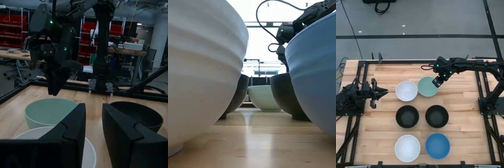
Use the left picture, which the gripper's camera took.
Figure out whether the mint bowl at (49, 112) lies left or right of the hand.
left

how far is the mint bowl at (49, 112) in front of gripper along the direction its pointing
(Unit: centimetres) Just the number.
30.0

